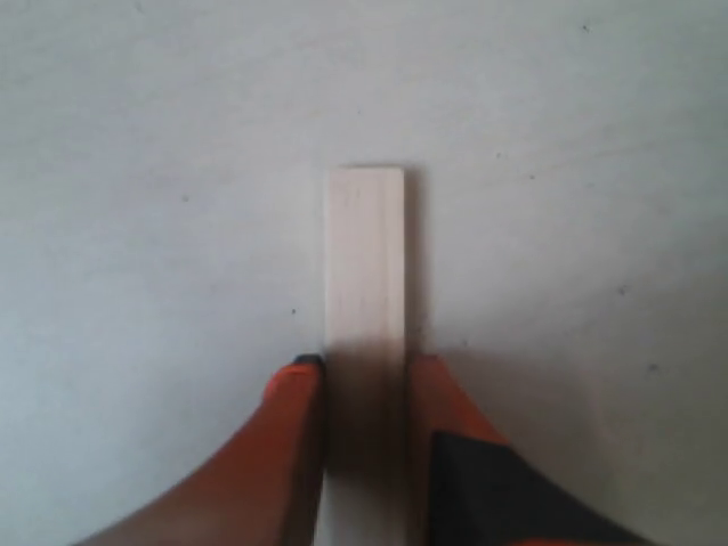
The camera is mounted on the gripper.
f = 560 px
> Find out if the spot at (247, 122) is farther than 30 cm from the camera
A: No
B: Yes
A
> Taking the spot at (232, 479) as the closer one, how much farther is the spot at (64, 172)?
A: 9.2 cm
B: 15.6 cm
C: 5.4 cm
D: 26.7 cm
C
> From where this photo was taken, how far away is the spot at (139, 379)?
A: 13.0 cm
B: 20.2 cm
A
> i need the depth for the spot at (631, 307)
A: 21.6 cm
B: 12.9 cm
B
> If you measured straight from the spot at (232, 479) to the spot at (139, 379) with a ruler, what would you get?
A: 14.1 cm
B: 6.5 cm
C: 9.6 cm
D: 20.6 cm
B
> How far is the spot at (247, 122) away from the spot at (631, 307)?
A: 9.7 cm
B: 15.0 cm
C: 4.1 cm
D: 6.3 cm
A
